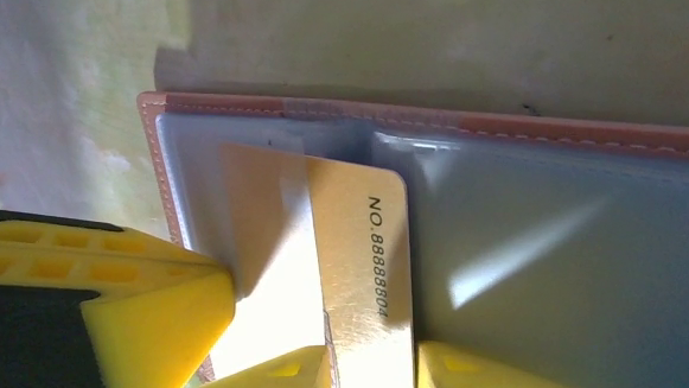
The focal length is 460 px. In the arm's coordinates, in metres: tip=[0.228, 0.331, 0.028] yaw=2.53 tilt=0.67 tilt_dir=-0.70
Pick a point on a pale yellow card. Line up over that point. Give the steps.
Pale yellow card: at (350, 243)
Where the gripper would land: (391, 347)
Offset right in the image ≈ -0.009 m
Offset up in the image ≈ 0.022 m
Image right, in the arm's axes = (cos(yaw), sin(yaw)) = (cos(2.53), sin(2.53)) = (-0.819, 0.574)
Image up, in the arm's axes = (-sin(yaw), cos(yaw)) = (-0.574, -0.819)
Move = offset right * image right + offset up * image up = -0.009 * (-0.819, 0.574) + 0.022 * (-0.574, -0.819) = (-0.005, -0.023) m
Target = tip + move = (0.228, 0.331) + (-0.005, -0.023) = (0.223, 0.308) m
Distance to move = sqrt((-0.005)^2 + (-0.023)^2) = 0.024 m
Lined up before moving (within 0.02 m)? 0.024 >= 0.02, so no
